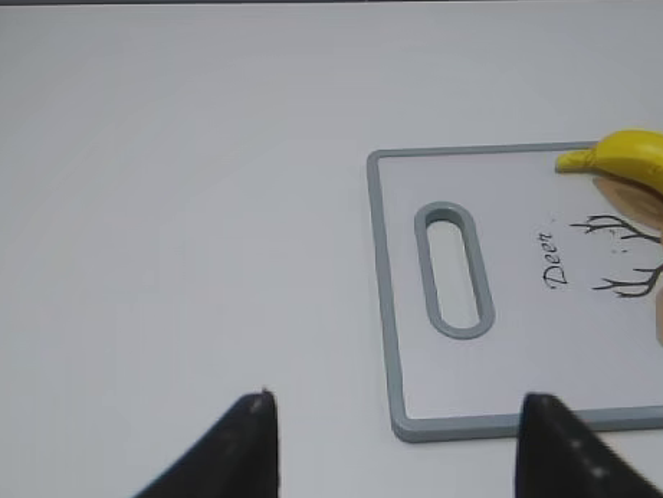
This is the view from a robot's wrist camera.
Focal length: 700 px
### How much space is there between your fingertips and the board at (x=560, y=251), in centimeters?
36 centimetres

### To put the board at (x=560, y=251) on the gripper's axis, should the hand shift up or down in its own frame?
down

